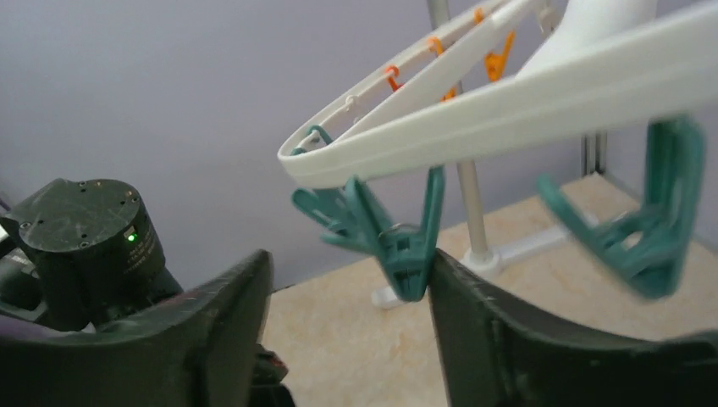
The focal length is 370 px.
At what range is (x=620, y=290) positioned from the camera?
488mm

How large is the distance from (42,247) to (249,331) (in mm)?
137

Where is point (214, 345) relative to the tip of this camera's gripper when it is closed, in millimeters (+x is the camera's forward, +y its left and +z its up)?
(-62, 31, -13)

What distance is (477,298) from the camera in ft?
0.30

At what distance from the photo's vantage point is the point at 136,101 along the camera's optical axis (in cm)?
55.6

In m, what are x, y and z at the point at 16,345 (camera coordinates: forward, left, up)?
(0.040, 0.038, -0.015)

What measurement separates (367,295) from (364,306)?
24mm

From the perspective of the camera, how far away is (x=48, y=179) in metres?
0.61

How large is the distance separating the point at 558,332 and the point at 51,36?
0.68 m

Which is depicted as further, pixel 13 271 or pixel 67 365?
pixel 13 271

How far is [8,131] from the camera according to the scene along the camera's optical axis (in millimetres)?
557

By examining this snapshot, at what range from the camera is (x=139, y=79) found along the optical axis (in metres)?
0.54

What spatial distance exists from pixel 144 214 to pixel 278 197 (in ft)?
1.54

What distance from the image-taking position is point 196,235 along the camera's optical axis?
70.1cm

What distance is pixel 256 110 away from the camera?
1.922 feet

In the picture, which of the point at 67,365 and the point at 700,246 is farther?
the point at 700,246

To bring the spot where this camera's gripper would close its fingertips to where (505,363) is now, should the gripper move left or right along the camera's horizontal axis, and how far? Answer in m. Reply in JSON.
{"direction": "right", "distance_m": 0.033}

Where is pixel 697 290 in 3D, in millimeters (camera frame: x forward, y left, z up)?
(454, -424, -106)

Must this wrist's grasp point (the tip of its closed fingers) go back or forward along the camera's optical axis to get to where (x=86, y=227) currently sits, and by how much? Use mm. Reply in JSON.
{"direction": "forward", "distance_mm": 39}

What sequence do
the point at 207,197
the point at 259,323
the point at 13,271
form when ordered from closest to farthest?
1. the point at 259,323
2. the point at 13,271
3. the point at 207,197

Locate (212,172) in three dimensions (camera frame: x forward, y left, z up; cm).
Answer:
(63.5, 25.5, 5.8)

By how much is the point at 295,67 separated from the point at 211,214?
12.36 inches

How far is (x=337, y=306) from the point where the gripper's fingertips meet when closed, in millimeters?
518

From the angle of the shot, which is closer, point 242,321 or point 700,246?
point 242,321

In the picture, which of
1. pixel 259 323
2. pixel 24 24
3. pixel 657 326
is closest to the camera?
pixel 259 323

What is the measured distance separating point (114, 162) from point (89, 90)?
11.9cm

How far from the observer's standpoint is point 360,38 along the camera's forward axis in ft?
1.79
